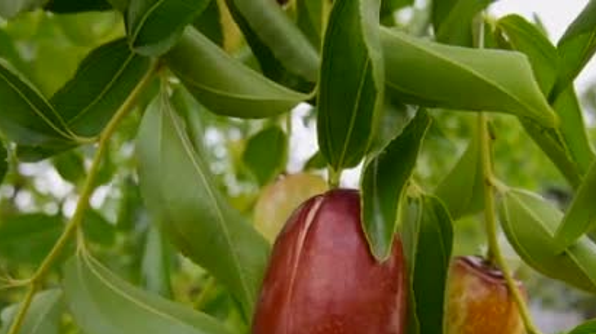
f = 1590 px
Measured from the camera, the fruit stem at [506, 272] is 246mm away.
The camera is separated from the shaded leaf at [196, 205] by 225mm.
